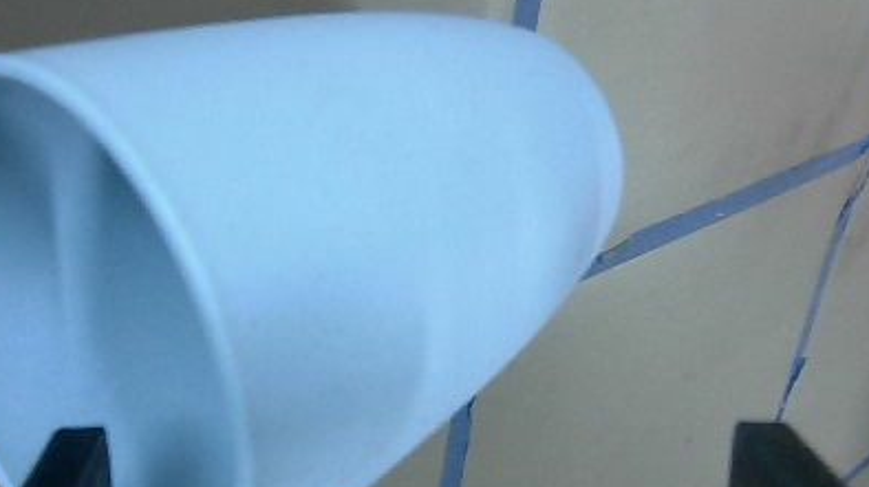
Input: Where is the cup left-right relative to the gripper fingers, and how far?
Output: Left by 0.022 metres.
